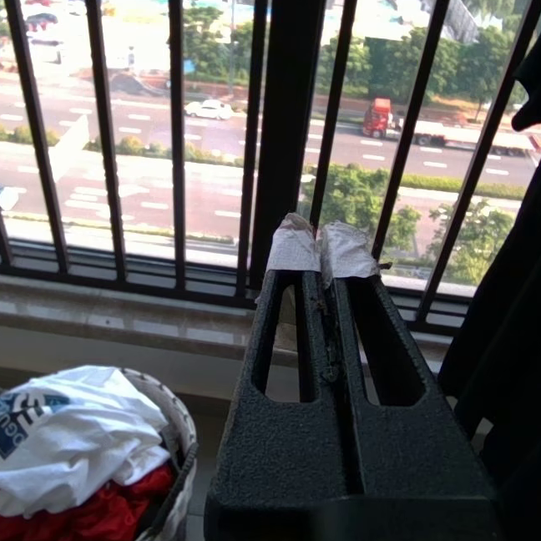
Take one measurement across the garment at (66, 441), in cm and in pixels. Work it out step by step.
Physical size ≈ 19.8 cm
Endpoints: (40, 377), (89, 497)
Size in the image = √((89 - 40)² + (497 - 377)²) = 130 px
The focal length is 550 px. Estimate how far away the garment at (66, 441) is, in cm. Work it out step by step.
Distance from the camera = focal length × physical size / size in the image = 550 × 19.8 / 130 = 83.8 cm
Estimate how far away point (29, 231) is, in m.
1.163
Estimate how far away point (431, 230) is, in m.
1.053
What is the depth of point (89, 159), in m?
1.024
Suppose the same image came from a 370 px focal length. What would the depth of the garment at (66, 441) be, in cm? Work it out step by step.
Distance from the camera = focal length × physical size / size in the image = 370 × 19.8 / 130 = 56.4 cm
